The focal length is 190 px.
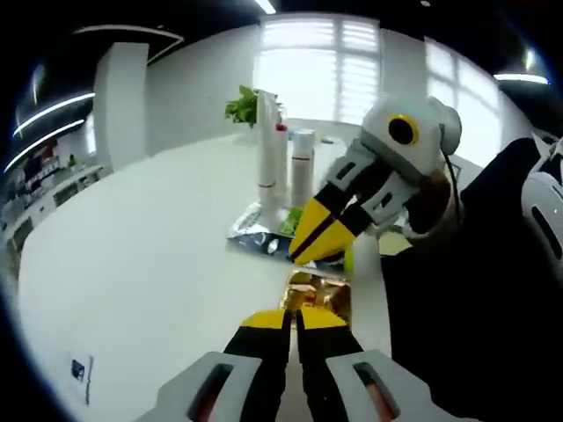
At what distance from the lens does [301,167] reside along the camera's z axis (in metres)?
0.274

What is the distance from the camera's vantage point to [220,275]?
0.579 feet

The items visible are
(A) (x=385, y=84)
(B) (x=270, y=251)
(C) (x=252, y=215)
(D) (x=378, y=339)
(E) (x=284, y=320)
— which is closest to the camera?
(E) (x=284, y=320)

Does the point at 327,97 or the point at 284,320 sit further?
the point at 327,97

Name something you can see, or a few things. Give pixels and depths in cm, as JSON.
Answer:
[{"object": "white table", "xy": [158, 237], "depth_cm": 21.9}, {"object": "gold packet", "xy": [318, 294], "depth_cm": 16.2}]

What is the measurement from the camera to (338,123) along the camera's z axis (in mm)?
2103

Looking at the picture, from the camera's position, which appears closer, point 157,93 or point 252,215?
point 252,215

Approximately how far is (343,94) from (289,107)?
0.731 m

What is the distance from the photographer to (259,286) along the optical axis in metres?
0.169

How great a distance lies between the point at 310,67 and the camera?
1783 millimetres

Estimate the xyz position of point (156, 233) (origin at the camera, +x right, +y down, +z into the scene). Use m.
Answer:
(-0.201, 0.017, 0.228)

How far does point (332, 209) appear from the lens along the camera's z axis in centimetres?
14.6

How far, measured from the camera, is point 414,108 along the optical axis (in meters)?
0.099

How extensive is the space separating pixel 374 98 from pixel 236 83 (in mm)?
1885

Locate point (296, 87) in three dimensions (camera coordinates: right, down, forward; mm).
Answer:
(79, -1758, 1970)

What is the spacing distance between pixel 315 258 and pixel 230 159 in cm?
60.2

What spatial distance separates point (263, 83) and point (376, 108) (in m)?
2.629

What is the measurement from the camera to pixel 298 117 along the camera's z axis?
7.144 feet
